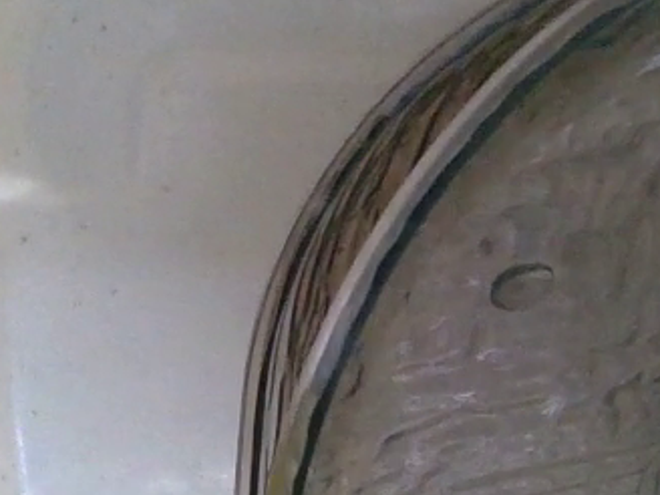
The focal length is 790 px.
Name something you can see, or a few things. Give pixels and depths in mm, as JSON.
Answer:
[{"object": "top plate", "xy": [626, 377], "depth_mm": 131}]

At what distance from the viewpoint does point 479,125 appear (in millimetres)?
110

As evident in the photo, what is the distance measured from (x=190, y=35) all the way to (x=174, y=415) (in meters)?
0.063

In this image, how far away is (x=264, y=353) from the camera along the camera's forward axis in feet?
0.436

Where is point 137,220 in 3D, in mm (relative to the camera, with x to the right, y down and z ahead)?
(-31, -4, 126)

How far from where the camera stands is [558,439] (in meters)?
0.129

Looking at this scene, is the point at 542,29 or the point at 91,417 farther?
the point at 91,417

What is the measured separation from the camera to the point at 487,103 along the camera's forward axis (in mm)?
110

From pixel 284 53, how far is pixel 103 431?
0.232 feet

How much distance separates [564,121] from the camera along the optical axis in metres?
0.114

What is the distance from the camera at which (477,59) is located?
11.6 centimetres

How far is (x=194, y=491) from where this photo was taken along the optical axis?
139mm

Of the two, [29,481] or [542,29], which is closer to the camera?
[542,29]

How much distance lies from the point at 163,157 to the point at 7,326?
39 millimetres

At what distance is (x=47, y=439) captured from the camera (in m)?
0.135

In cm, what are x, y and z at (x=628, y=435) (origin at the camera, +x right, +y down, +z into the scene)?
(5.1, 3.2, 13.2)

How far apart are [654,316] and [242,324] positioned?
68 millimetres
